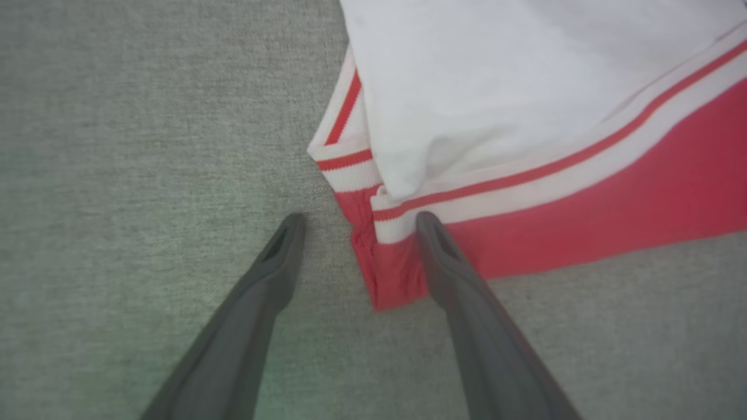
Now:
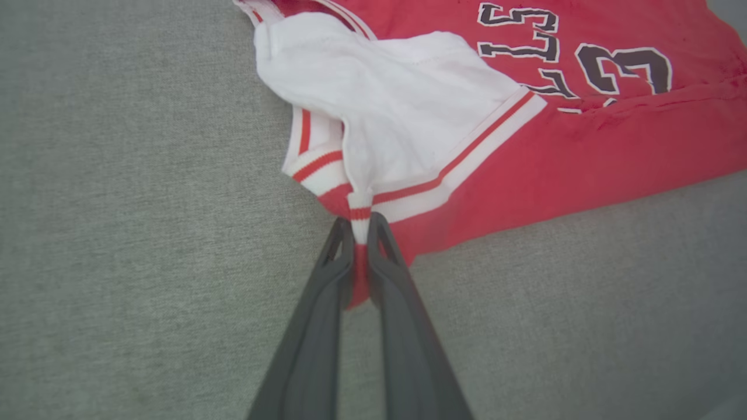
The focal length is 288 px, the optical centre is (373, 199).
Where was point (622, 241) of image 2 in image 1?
out of view
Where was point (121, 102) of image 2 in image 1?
out of view
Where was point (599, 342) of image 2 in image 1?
out of view
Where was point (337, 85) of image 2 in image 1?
out of view
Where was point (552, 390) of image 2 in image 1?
out of view
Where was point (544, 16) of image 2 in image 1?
out of view
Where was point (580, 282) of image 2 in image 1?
out of view
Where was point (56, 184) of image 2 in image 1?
out of view
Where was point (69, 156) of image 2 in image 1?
out of view
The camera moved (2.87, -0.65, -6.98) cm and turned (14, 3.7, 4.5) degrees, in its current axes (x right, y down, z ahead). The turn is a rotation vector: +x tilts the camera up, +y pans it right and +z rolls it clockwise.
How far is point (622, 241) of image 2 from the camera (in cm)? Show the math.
In image 1: out of view, so can't triangulate
Depth ≈ 17.2 cm
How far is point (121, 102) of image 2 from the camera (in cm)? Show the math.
In image 1: out of view, so can't triangulate
Depth ≈ 15.4 cm
